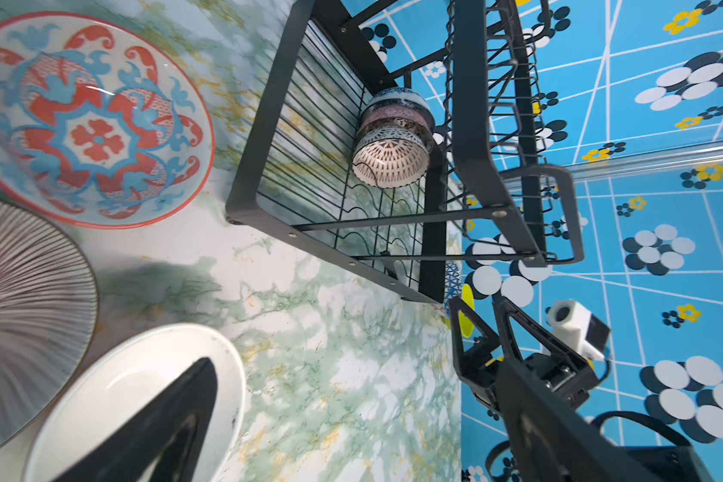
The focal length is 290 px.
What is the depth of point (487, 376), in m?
0.328
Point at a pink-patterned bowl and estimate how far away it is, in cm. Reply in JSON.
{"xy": [83, 119], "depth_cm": 20.6}
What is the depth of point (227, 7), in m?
0.317
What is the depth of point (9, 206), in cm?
14.4
